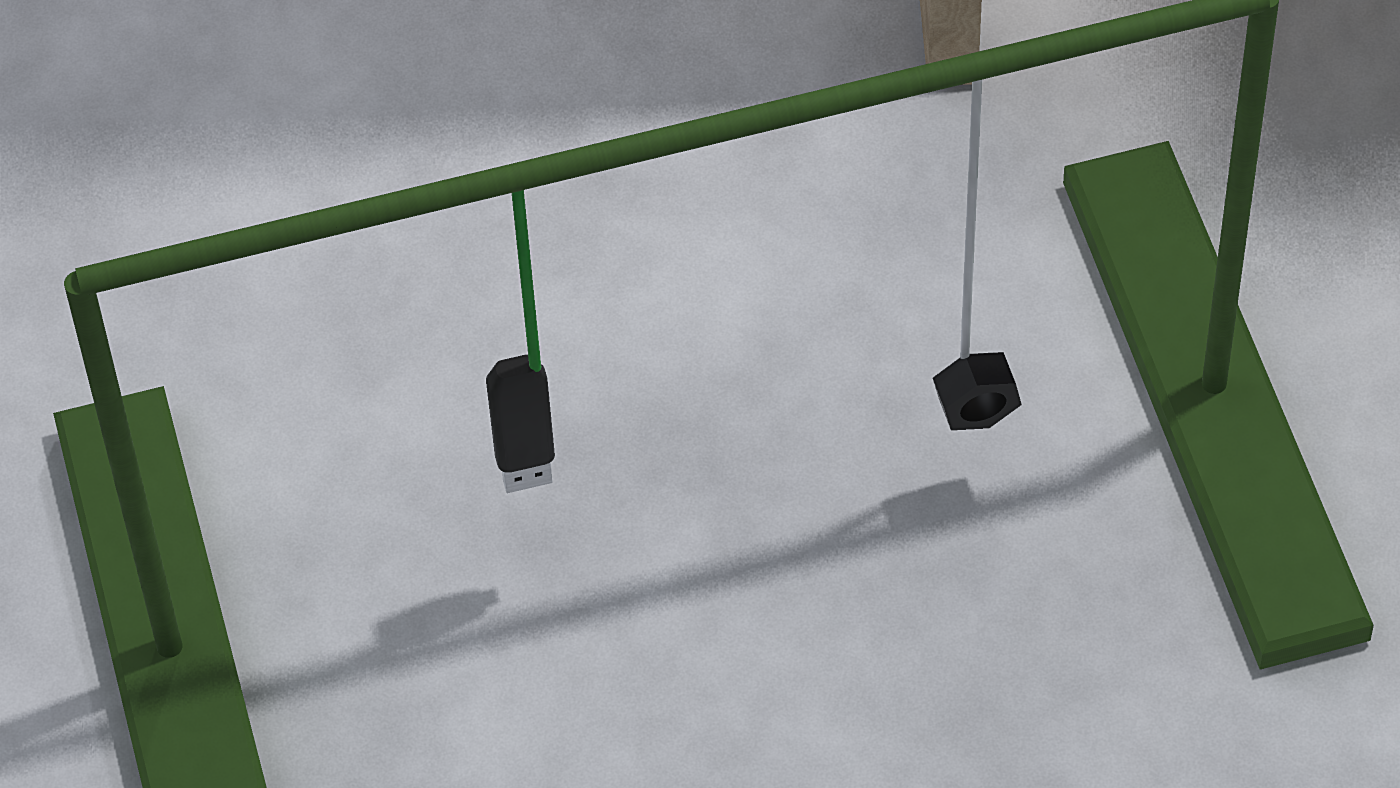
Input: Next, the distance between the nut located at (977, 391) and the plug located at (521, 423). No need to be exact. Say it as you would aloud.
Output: Twelve centimetres.
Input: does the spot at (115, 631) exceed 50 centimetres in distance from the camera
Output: Yes.
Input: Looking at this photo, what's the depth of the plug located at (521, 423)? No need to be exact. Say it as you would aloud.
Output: One hundred eight centimetres.
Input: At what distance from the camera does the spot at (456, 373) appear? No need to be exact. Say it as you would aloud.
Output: One hundred nineteen centimetres.
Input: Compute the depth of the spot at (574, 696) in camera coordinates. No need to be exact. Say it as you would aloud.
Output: One hundred thirteen centimetres.
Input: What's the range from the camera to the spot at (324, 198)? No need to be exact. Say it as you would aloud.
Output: One hundred twenty-two centimetres.
